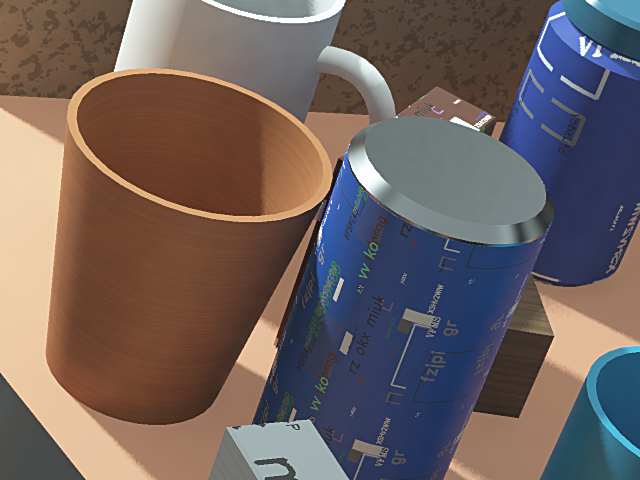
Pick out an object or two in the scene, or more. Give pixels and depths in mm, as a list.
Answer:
- cup (160, 262): 629 mm

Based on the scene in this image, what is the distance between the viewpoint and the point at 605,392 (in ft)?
2.123

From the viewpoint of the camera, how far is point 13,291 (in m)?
0.715

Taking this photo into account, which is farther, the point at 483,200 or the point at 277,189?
the point at 277,189

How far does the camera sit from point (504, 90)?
3.002ft

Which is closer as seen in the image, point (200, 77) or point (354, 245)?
point (354, 245)

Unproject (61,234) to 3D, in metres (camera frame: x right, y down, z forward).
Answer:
(-0.083, -0.002, 0.655)

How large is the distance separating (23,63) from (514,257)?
28.1 centimetres

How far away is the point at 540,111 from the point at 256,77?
12.5 cm

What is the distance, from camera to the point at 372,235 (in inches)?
23.90

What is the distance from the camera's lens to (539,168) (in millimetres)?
794

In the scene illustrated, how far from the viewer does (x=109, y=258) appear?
2.085ft

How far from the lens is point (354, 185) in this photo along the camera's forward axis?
24.05 inches

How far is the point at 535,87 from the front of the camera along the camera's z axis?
0.790 metres

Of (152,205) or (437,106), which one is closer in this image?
(152,205)

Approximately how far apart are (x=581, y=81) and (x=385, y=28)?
0.125m

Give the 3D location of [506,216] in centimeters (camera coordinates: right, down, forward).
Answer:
(5.5, -0.7, 60.8)

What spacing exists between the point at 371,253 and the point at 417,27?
284 mm
